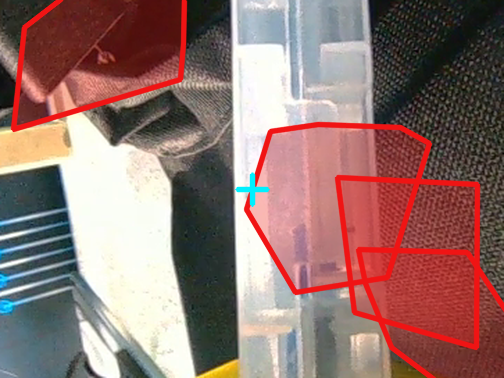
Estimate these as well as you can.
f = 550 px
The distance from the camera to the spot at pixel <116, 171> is 476 mm.
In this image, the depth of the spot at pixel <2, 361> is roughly 758 mm.
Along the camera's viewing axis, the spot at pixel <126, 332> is 575 mm out.
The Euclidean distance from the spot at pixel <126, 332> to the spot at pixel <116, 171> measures 190 mm.
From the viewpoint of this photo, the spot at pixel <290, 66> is 66 mm away.
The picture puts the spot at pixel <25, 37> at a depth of 133 mm.
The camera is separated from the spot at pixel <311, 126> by 65 mm.
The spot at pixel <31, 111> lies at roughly 702 mm from the camera.
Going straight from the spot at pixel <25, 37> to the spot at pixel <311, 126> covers 95 mm.
